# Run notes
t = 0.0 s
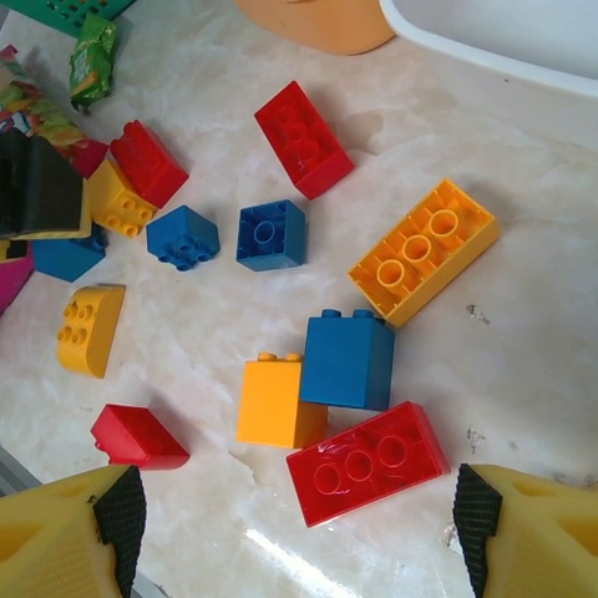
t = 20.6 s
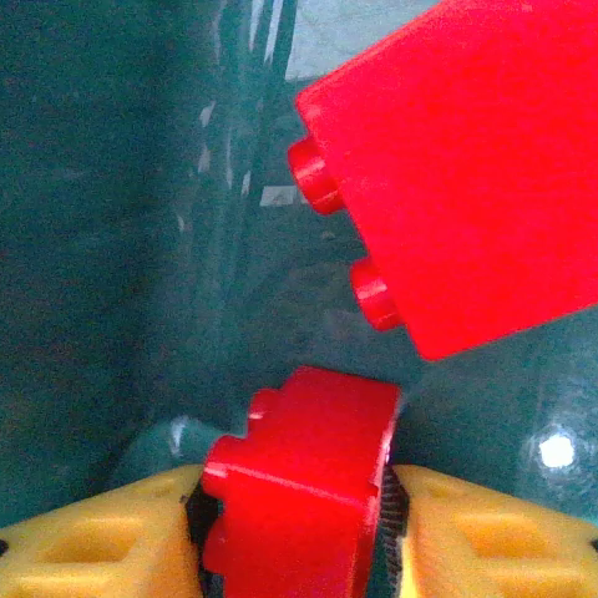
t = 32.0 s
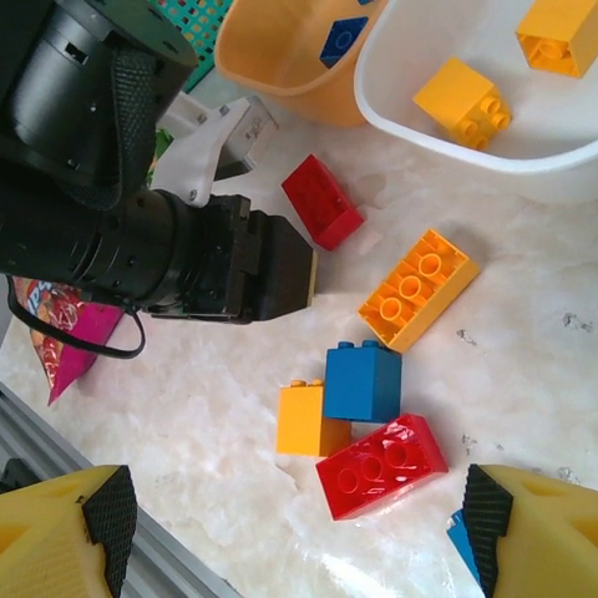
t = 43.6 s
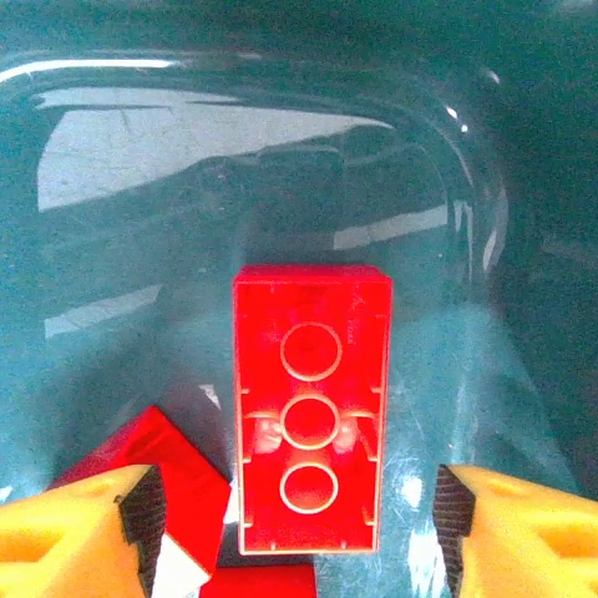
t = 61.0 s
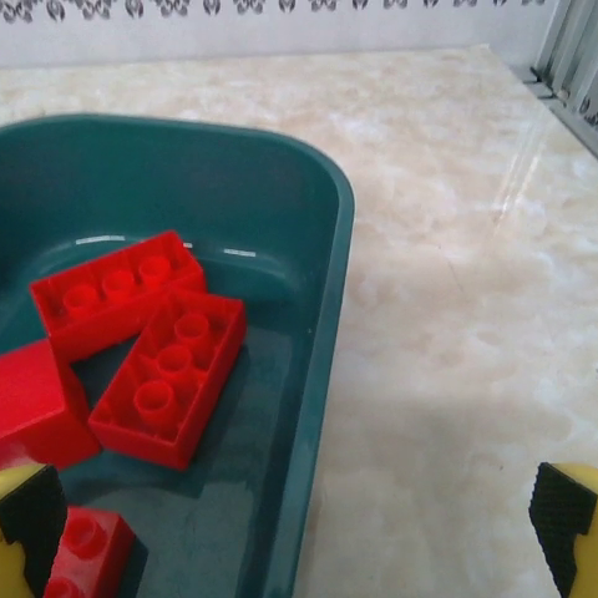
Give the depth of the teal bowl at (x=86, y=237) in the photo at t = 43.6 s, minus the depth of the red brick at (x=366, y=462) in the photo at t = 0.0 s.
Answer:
-3.6 inches
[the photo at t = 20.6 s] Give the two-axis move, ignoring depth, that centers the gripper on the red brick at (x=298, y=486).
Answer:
Left: 0.0 inches, then up: 0.8 inches
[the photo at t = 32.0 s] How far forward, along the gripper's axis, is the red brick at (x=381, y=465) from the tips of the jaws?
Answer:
4.8 inches
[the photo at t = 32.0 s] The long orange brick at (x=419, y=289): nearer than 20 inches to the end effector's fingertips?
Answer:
Yes
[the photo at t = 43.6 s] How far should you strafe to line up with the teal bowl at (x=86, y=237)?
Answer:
Left: 2.0 inches
